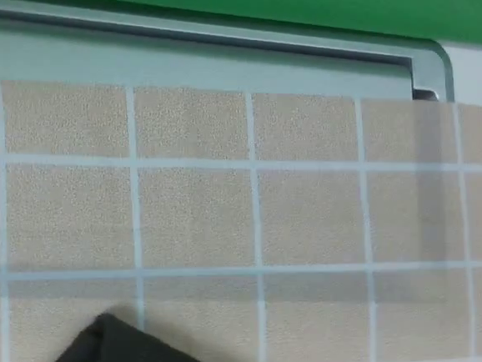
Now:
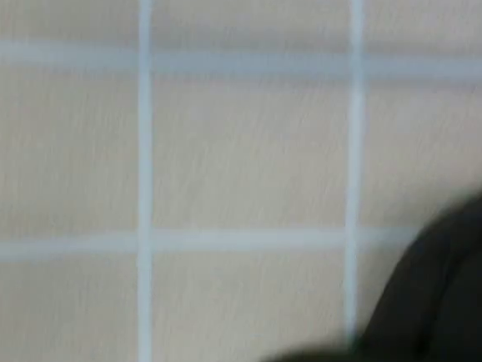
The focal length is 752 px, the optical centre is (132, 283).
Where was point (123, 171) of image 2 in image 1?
out of view
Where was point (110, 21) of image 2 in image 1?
out of view
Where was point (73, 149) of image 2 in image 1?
out of view
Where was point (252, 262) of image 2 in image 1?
out of view
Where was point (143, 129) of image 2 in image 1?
out of view
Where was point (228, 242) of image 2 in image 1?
out of view
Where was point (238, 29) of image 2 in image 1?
out of view
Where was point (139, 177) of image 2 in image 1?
out of view
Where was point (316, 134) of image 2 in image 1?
out of view
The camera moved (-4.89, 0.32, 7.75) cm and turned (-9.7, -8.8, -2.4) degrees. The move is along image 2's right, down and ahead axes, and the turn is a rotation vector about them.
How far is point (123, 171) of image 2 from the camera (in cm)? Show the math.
In image 1: out of view, so can't triangulate
Depth ≈ 14.3 cm
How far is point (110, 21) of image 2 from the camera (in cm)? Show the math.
In image 1: out of view, so can't triangulate
Depth ≈ 13.7 cm
